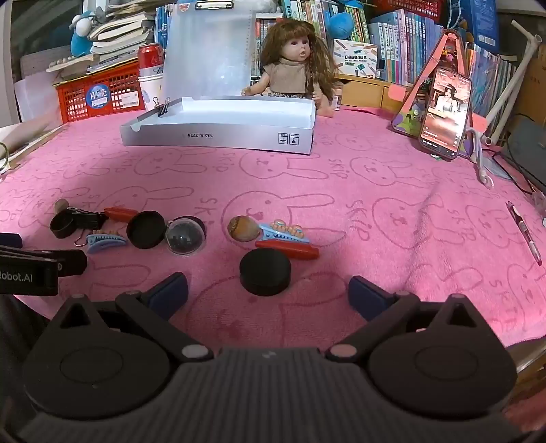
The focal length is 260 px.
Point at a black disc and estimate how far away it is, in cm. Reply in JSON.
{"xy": [264, 268], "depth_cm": 15.9}
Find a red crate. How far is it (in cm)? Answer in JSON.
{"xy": [120, 80], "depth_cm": 55.3}
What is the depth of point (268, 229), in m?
0.19
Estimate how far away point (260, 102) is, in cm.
49.5
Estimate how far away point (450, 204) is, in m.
0.25
